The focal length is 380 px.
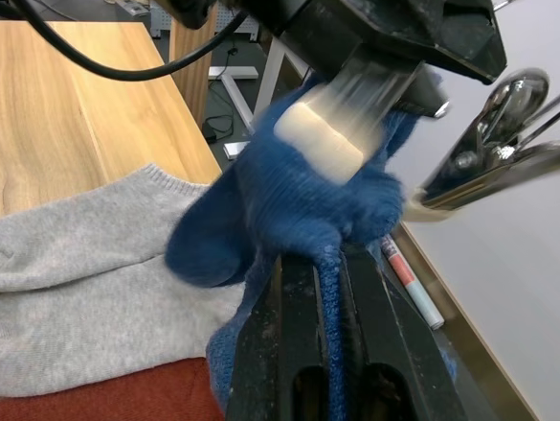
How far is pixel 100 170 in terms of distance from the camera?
341 millimetres

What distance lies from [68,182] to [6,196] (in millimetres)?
45

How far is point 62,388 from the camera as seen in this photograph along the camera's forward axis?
0.227m

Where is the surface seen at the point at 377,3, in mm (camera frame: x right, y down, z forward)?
(19, -41, 73)

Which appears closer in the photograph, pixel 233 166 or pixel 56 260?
pixel 233 166

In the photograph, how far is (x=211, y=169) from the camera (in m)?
0.376

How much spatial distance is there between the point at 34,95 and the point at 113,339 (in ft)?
0.880

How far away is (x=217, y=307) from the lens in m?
0.287

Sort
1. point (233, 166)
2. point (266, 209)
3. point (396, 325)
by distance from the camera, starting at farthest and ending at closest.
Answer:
point (233, 166) > point (266, 209) > point (396, 325)

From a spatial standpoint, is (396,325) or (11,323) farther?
(11,323)

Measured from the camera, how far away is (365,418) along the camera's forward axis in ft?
0.207

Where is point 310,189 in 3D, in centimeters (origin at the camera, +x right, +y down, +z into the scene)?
(0.7, -0.5, 9.0)

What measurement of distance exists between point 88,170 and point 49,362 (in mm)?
170

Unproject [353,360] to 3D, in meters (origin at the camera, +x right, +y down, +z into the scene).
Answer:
(0.013, 0.026, 0.065)

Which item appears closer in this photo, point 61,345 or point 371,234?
point 371,234

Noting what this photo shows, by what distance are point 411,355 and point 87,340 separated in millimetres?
246

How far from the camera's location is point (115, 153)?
35.6 centimetres

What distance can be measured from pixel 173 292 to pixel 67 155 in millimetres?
169

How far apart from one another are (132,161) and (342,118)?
30.4cm

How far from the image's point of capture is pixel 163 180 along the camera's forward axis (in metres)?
0.336

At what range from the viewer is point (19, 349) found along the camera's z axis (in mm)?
234

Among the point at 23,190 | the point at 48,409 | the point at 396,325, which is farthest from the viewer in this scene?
the point at 23,190

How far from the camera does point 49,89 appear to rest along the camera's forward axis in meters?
0.381
